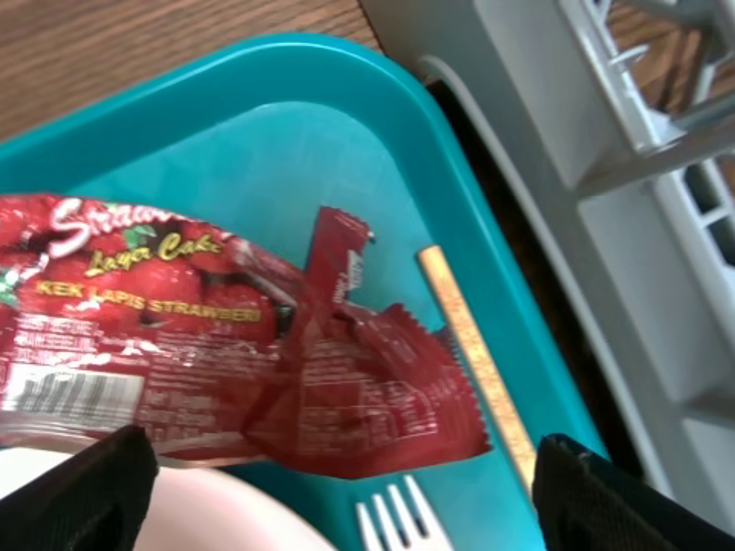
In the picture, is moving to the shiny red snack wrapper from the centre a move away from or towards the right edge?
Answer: away from
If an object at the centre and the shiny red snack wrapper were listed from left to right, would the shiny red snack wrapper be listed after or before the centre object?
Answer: before
